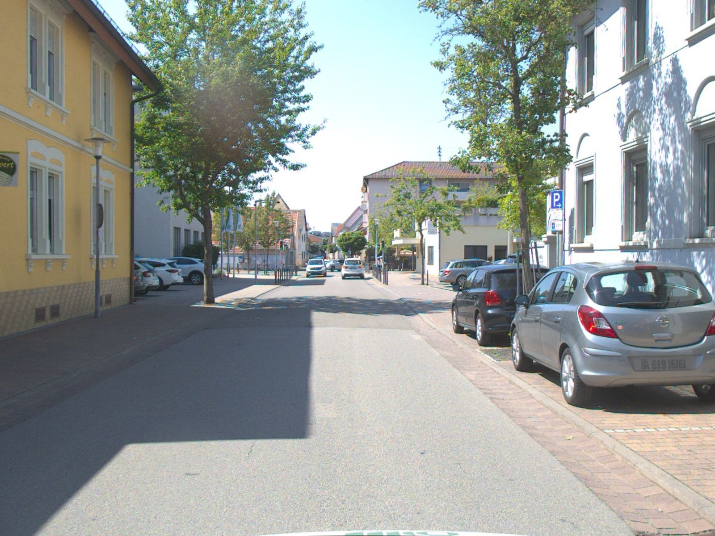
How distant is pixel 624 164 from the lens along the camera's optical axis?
46.4ft

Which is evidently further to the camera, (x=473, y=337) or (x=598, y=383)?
(x=473, y=337)

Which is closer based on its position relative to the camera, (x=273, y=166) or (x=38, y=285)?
(x=38, y=285)

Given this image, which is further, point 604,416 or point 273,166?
point 273,166

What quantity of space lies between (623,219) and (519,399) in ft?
22.4

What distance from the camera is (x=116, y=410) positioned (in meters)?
8.63

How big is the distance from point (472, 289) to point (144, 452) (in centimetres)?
904

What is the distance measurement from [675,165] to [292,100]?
47.9 feet

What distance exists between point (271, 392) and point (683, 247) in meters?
7.32

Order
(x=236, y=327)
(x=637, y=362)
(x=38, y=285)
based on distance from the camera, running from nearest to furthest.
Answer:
(x=637, y=362) < (x=38, y=285) < (x=236, y=327)

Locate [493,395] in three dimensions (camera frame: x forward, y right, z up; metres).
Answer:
(8.90, 1.68, -1.50)

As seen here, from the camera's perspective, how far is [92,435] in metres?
7.43

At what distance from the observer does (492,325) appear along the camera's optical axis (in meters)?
12.9

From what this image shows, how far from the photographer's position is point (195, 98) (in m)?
23.1

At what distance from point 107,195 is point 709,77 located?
16.8m

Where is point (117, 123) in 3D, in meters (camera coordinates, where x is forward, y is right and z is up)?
(22.56, -7.49, 4.29)

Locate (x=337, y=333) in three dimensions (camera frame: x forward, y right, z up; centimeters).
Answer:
(1573, -45, -136)

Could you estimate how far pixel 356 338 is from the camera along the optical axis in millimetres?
14822

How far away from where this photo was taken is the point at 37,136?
15.6m

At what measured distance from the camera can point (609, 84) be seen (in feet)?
48.3

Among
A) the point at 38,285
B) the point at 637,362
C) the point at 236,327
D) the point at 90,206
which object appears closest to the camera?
the point at 637,362

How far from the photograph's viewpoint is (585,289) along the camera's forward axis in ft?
25.4

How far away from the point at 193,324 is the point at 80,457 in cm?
1242
